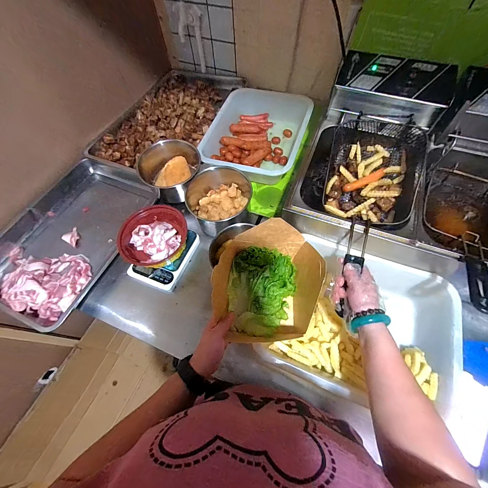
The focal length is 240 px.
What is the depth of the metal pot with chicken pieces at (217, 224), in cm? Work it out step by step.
Edges: (193, 216), (247, 177)
Actual size ~ 18.8 cm
Apparent size = sqrt((247 - 193)**2 + (216 - 177)**2) = 67 px
Distance from the camera = focal length * actual size / apparent size = 240 * 18.8 / 67 = 67.3 cm
